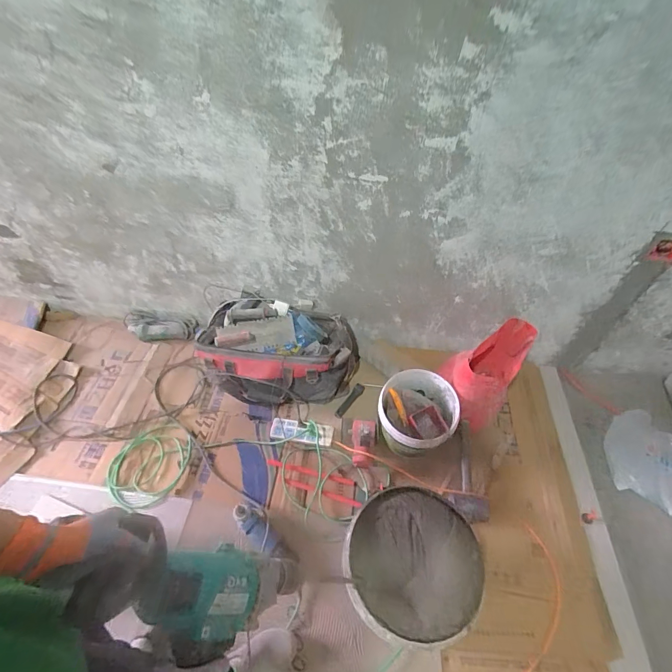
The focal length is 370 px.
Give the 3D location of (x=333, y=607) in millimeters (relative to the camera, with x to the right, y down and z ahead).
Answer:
(-6, 737, 998)

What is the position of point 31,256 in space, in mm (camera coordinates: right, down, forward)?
(-1126, -294, 1361)

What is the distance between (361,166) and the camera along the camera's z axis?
3.211 ft

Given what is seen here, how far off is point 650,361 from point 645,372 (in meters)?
0.05

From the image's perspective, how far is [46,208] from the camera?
119.5 centimetres

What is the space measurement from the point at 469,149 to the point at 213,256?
87.7cm

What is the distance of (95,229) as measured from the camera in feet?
4.10

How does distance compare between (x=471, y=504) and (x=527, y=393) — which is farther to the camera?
(x=527, y=393)

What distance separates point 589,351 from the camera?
1.35 metres

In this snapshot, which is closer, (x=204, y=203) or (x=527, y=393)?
(x=204, y=203)

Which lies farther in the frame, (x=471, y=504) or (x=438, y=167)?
(x=471, y=504)

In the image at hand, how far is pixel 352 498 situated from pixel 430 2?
1.26 meters

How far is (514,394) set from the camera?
1.41 meters

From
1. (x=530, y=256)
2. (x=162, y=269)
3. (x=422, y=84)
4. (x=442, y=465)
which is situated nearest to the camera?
(x=422, y=84)

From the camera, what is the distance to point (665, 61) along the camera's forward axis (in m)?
0.68

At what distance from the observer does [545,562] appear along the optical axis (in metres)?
1.07

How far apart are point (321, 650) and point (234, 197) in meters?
1.26

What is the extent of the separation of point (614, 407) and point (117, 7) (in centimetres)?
183.4

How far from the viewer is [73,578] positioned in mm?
381

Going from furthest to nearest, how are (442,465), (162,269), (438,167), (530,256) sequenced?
(162,269)
(442,465)
(530,256)
(438,167)

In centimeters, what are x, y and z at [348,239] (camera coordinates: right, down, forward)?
(4.0, -30.9, 118.0)

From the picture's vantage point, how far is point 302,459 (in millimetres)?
1273

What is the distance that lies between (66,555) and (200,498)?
0.91 meters
